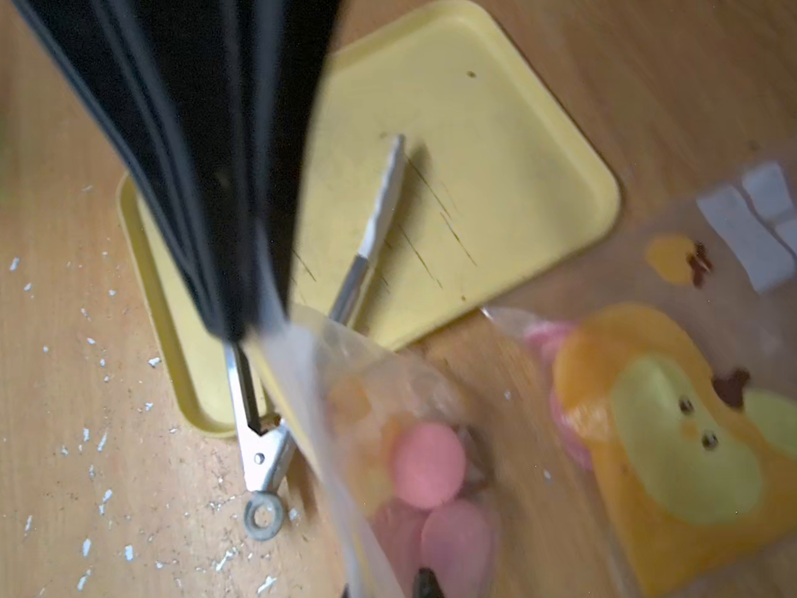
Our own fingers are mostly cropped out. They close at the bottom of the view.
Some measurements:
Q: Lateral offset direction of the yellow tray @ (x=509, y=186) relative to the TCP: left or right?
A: right
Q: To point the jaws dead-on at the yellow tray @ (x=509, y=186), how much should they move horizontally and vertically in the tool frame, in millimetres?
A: 84 millimetres right, 53 millimetres up
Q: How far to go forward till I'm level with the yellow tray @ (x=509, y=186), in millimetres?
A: approximately 240 millimetres
